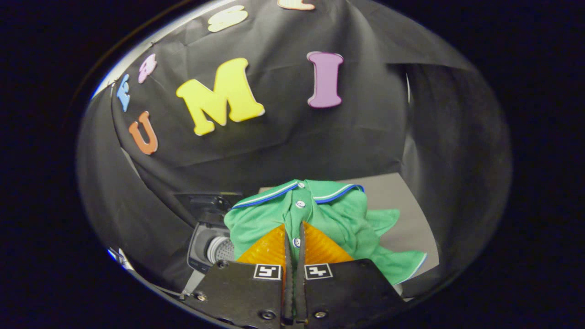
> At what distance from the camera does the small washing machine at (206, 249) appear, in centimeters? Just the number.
47.3
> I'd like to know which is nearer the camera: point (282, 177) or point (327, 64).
point (327, 64)
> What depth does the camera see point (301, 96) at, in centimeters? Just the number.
54.1
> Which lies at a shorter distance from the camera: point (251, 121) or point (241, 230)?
point (241, 230)
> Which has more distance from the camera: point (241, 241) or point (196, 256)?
point (196, 256)
